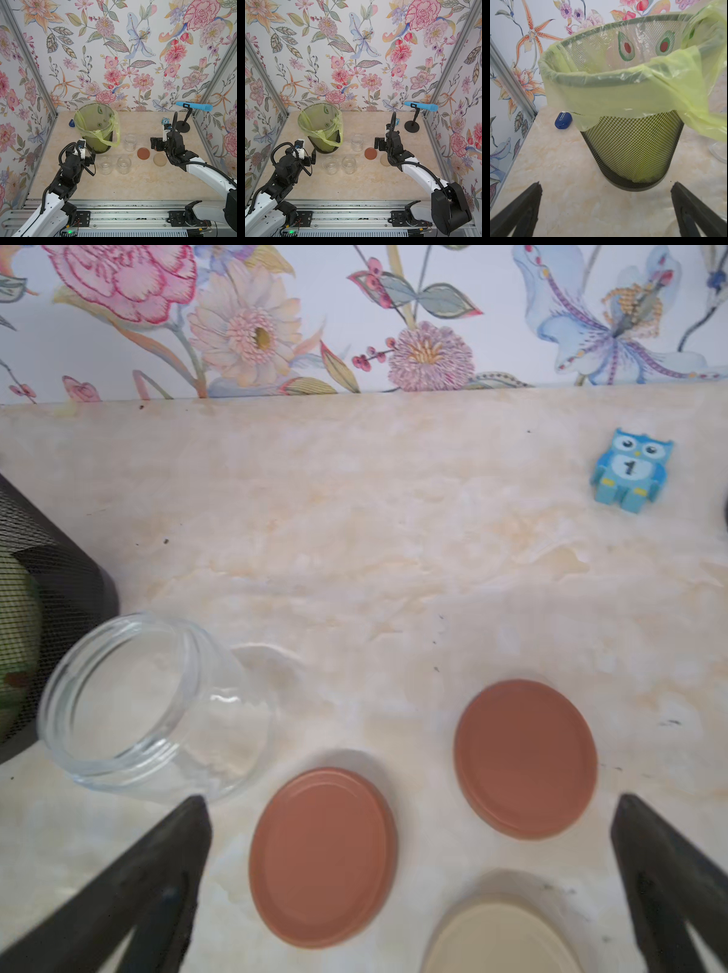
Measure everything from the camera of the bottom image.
Give me the side offset to the beige lid near (498,938), measured from the fingertips. Answer in cm. Just the number. Use signs: + is right.
+4.4

how far do the fingers have to go forward to get to the beige lid near (498,938)
Answer in cm. Just the number.
4.8

